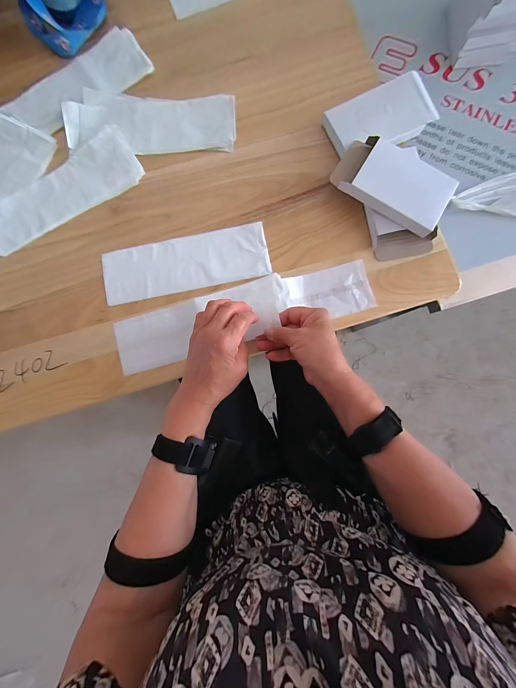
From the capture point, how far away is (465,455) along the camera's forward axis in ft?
2.732

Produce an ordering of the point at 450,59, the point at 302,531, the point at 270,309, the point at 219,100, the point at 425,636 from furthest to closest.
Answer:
1. the point at 450,59
2. the point at 219,100
3. the point at 270,309
4. the point at 302,531
5. the point at 425,636

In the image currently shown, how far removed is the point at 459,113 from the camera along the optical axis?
1.474ft

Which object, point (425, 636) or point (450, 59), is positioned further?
point (450, 59)

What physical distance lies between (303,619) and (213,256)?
39.1cm

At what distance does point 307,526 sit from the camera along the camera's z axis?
0.813 ft

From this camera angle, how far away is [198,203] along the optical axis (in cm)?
40.7

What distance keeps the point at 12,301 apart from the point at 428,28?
35.60 inches

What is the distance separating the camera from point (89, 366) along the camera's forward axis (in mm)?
380

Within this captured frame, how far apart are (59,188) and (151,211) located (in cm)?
15.0

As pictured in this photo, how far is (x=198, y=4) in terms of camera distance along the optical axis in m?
0.433

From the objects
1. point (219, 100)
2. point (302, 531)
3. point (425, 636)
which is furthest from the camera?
point (219, 100)

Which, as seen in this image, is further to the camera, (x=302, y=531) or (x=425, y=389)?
(x=425, y=389)

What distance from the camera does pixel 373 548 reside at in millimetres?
200

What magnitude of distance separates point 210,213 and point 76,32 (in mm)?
376

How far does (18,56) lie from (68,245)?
366 mm

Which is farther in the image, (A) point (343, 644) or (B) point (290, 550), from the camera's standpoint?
(B) point (290, 550)

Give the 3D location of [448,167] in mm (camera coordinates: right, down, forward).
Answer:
(330, -306, 445)

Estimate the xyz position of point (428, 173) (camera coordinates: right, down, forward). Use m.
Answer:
(0.238, -0.237, 0.358)

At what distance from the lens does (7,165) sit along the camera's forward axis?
41.0 centimetres

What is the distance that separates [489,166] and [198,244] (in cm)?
51.4

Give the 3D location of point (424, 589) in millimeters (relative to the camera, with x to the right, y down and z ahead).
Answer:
(105, 154, 161)

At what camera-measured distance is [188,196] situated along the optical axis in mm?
408
